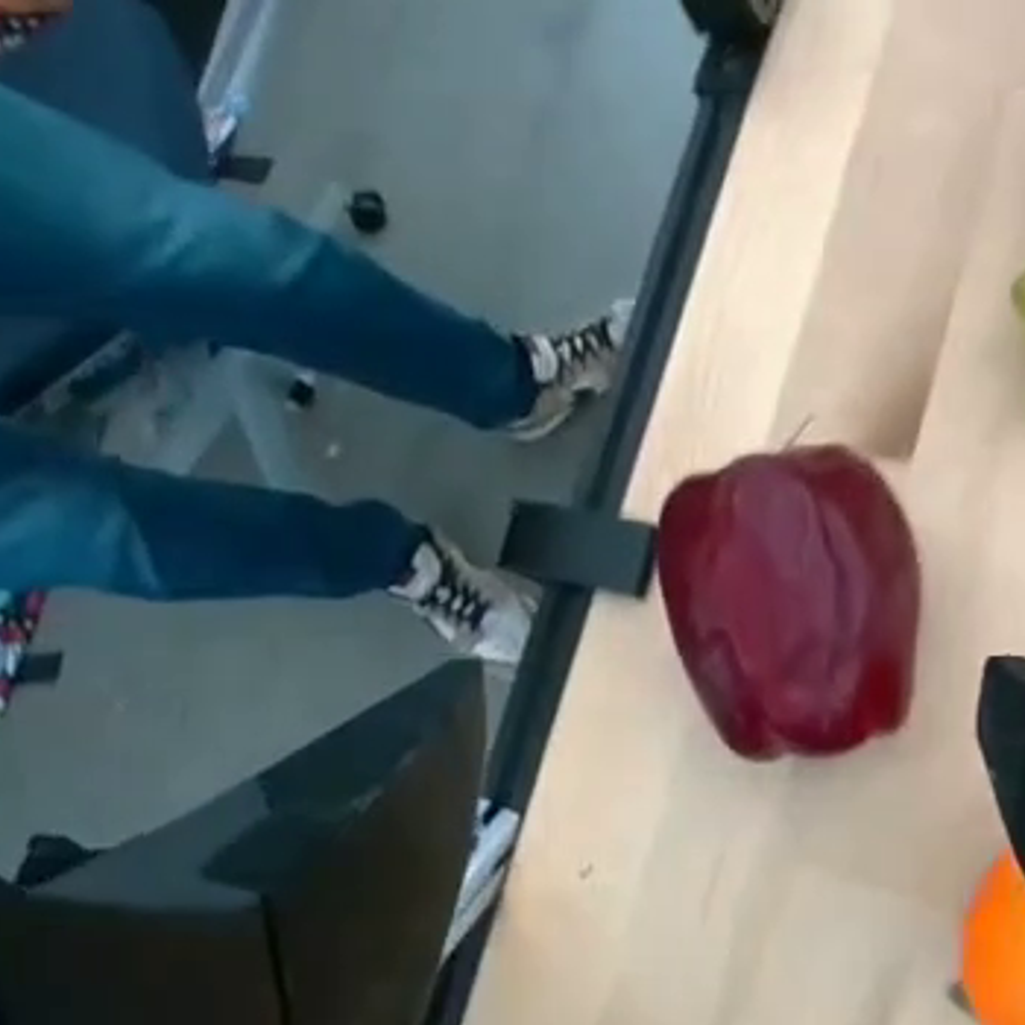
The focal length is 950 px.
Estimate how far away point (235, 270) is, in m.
0.813
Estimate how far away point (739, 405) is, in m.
0.318
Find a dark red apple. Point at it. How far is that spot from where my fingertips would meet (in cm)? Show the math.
Where the fingertips would meet: pixel (730, 694), depth: about 10.9 cm
Dark red apple: pixel (792, 598), depth: about 23.3 cm
Ahead = object depth - fingertip depth = 23.3 - 10.9 = 12.4 cm
Right of the fingertips: about 2.7 cm
Down from the fingertips: about -0.2 cm
Total distance = sqrt(ahead^2 + right^2 + down^2) = sqrt(12.4^2 + 2.7^2 + (-0.2)^2) = 12.7 cm
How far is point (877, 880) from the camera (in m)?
0.261
